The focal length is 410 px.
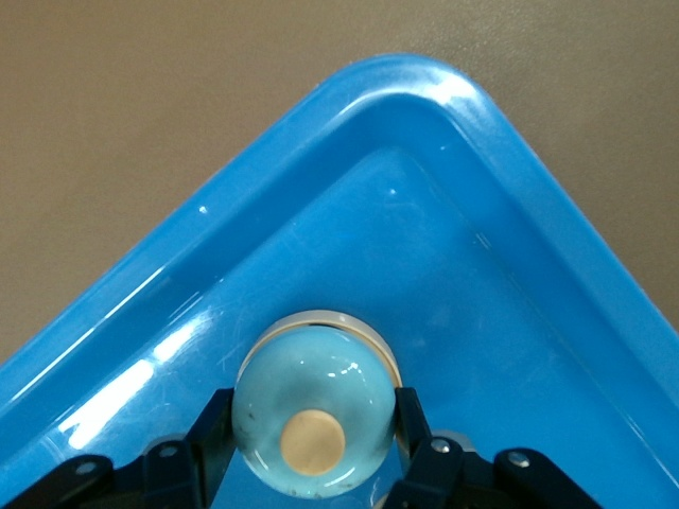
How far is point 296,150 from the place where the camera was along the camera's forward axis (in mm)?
128

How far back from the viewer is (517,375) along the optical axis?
163mm

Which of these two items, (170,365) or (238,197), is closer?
(238,197)

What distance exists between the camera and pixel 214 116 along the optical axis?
0.163 metres

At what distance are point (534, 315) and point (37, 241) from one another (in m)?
0.205

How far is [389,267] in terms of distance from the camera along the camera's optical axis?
16.2 centimetres

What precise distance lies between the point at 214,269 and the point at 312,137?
63mm

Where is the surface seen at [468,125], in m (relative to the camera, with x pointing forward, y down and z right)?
(0.128, -0.041, 0.040)

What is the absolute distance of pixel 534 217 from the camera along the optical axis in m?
0.129

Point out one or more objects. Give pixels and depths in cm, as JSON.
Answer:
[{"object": "blue bell", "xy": [310, 422], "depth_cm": 12.6}, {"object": "tray", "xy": [499, 139], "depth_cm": 12.8}]

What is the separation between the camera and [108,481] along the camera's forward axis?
0.103 meters

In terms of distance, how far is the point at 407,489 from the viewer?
8.9cm

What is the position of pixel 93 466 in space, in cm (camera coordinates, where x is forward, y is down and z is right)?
(10.3, 5.3, -6.3)

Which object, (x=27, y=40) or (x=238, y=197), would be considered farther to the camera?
(x=27, y=40)

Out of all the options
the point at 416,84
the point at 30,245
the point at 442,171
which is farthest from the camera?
the point at 30,245

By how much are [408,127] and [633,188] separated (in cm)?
9.4

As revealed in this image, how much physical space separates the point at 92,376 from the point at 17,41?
13.8 centimetres

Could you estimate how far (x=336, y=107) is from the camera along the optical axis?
0.127 m
